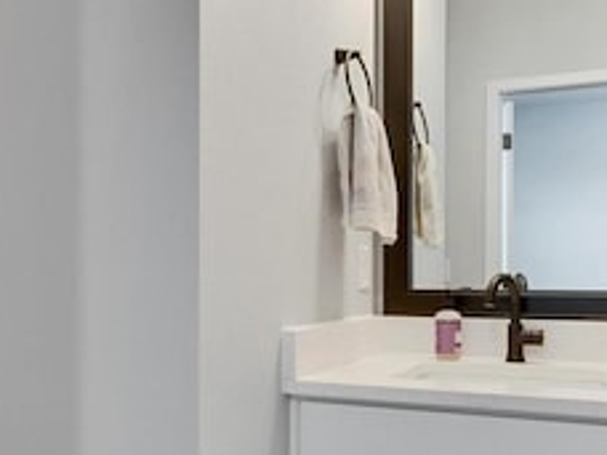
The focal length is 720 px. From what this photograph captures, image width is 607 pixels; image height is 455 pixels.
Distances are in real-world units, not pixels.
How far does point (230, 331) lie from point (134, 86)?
447mm

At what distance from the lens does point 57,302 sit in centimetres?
131

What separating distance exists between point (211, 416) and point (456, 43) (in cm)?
119

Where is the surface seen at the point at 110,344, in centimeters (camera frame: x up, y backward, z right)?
(-21, -126, -33)

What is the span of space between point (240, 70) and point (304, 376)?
1.99 ft

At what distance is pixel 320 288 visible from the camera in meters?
1.63

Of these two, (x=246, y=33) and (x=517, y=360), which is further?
(x=517, y=360)

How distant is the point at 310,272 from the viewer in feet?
5.17

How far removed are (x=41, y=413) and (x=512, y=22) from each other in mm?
1419

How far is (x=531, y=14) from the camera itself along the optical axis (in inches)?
71.3

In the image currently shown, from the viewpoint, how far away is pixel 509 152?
5.94 feet

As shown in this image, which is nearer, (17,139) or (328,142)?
(17,139)

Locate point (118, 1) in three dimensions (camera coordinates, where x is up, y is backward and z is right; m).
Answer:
(0.38, -1.28, -0.31)

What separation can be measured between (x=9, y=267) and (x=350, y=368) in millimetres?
737

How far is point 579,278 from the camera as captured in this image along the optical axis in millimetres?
1706

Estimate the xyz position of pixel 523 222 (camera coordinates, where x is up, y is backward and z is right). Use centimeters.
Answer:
(1, -178, 55)

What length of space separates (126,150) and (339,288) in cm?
67

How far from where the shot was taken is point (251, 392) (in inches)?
51.7

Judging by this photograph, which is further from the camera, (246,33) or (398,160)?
(398,160)

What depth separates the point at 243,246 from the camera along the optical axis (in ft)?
4.26

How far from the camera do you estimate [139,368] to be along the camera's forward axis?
1.22 m
